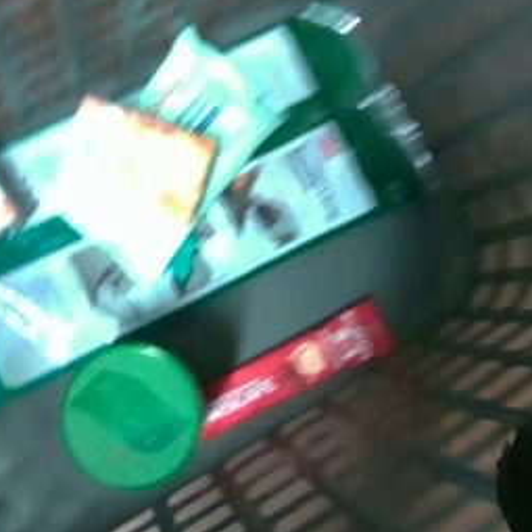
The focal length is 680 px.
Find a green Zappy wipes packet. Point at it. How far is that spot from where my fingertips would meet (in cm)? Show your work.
Where the fingertips would meet: at (172, 455), depth ~ 9.5 cm
Green Zappy wipes packet: at (199, 92), depth ~ 39.9 cm
Ahead = object depth - fingertip depth = 39.9 - 9.5 = 30.4 cm
Right of the fingertips ~ 1.3 cm
Down from the fingertips ~ -10.6 cm
Straight-line distance = sqrt(ahead**2 + right**2 + down**2) = sqrt(30.4**2 + 1.3**2 + (-10.6)**2) = 32.2 cm
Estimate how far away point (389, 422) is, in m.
0.325
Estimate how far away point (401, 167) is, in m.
0.424
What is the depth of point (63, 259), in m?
0.391
